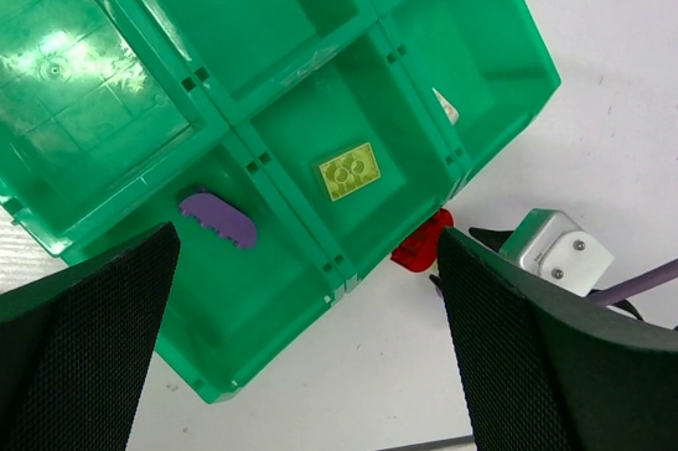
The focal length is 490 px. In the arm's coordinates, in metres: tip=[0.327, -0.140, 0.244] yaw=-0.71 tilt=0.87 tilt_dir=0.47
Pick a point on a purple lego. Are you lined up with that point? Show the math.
Purple lego: at (203, 207)
Going straight down, the gripper lands at: (191, 168)
Offset right in the picture ≈ 0.004 m
Offset up in the picture ≈ -0.026 m
Picture right, in the arm's axes = (cos(yaw), sin(yaw)) = (cos(-0.71), sin(-0.71)) = (0.758, -0.652)
Picture up, in the arm's axes = (-sin(yaw), cos(yaw)) = (0.652, 0.758)
Move = offset right × picture right + offset up × picture up = 0.004 × (0.758, -0.652) + (-0.026) × (0.652, 0.758) = (-0.014, -0.022) m
Target = tip + move = (0.327, -0.140) + (-0.014, -0.022) = (0.313, -0.162) m
Distance to move = √((-0.014)² + (-0.022)²) = 0.026 m
Lined up (within 0.02 m)? 0.026 ≥ 0.02, so no
